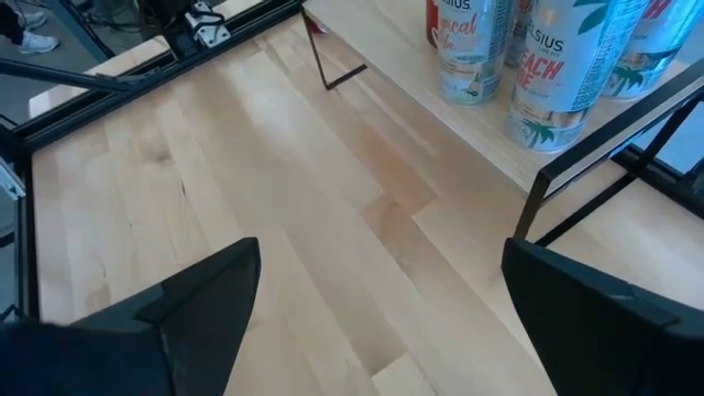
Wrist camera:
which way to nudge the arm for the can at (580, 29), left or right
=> right
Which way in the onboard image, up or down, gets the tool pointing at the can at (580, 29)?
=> up
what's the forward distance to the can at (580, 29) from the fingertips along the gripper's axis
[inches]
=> 4.8
